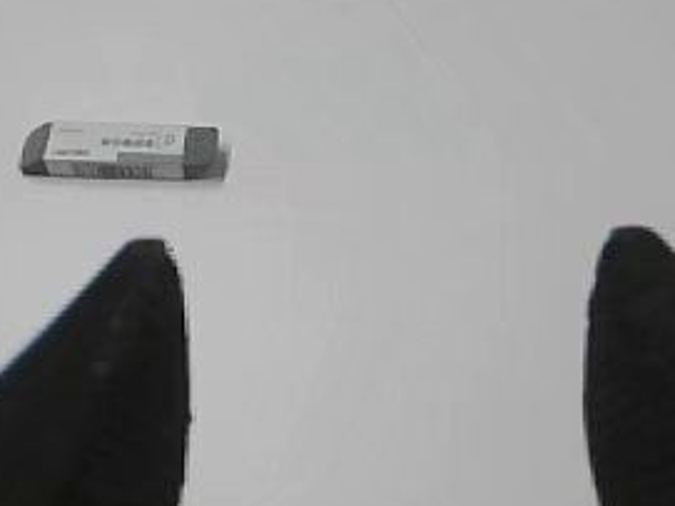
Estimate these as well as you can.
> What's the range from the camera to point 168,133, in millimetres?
388 millimetres
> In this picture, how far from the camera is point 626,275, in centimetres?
10.8 centimetres
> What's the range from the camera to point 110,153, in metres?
0.389 metres
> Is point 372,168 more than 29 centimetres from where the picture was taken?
yes
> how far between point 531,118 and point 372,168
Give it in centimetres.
5.5 centimetres
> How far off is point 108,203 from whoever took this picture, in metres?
0.384 metres
